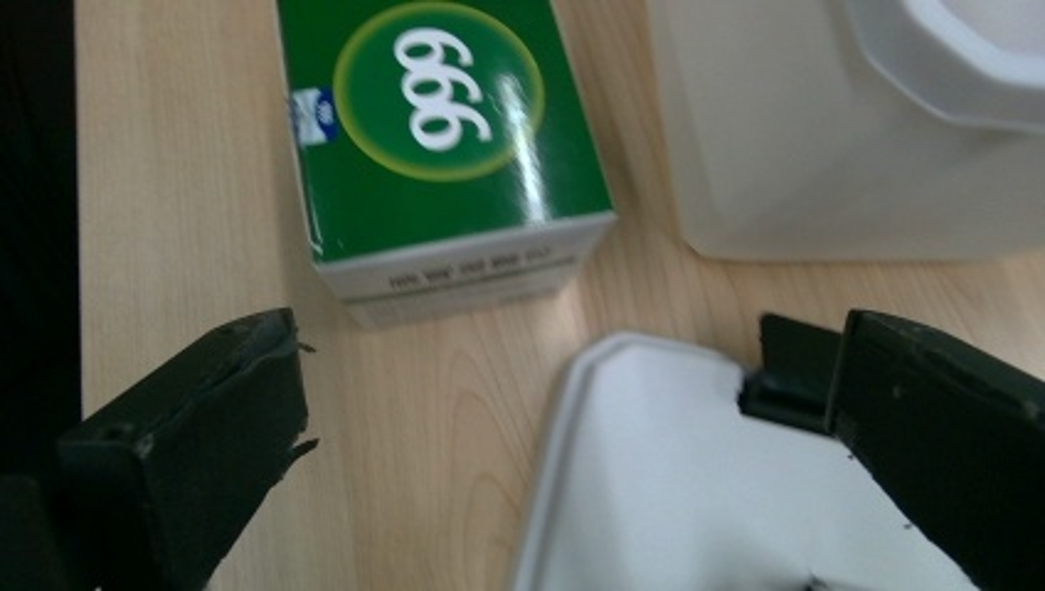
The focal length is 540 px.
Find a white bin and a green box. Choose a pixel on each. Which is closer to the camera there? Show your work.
White bin: at (846, 158), depth: about 15.5 cm
Green box: at (459, 208), depth: about 13.3 cm
Compare the depths: 13.3 < 15.5
Closer: green box
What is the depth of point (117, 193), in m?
0.200
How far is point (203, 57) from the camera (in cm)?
21.9
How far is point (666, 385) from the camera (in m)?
0.192
